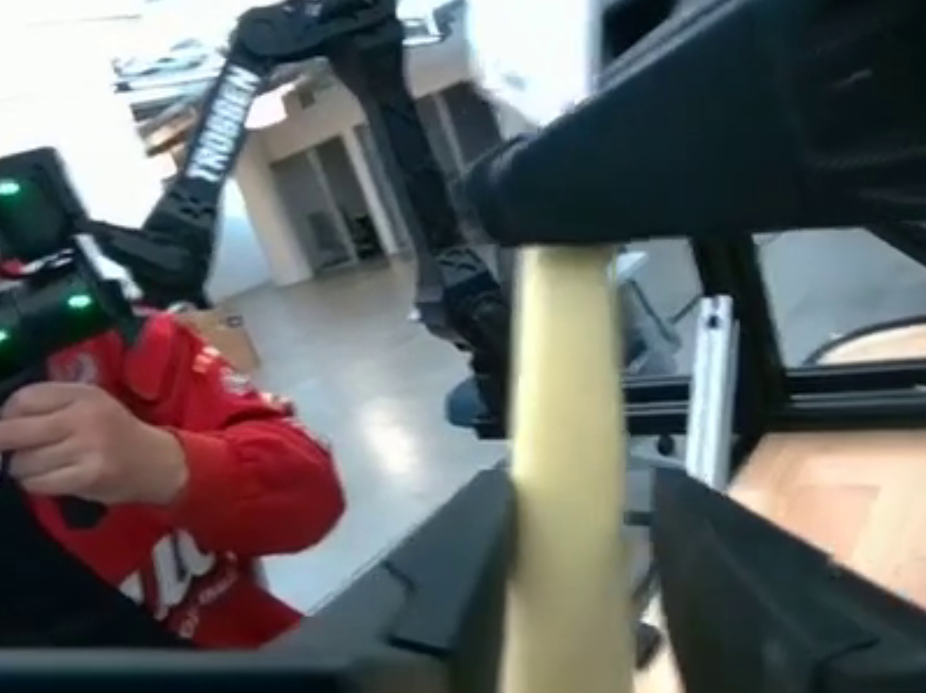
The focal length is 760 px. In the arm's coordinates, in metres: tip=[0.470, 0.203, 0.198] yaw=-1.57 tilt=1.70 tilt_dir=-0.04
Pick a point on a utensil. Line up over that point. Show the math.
Utensil: at (566, 410)
Where the gripper would land: (574, 498)
Offset right in the image ≈ 0.003 m
Offset up in the image ≈ -0.001 m
Image right, in the arm's axes = (cos(yaw), sin(yaw)) = (cos(-1.57), sin(-1.57)) = (0.001, -1.000)
Image up, in the arm's axes = (-sin(yaw), cos(yaw)) = (1.000, 0.001)
Move = offset right · image right + offset up · image up = 0.003 · (0.001, -1.000) + (-0.001) · (1.000, 0.001) = (-0.001, -0.003) m
New position = tip + move = (0.470, 0.203) + (-0.001, -0.003) = (0.469, 0.200) m
Length of the move = √((-0.001)² + (-0.003)²) = 0.003 m
Lined up already (within 0.02 m)? 0.003 < 0.02, so yes
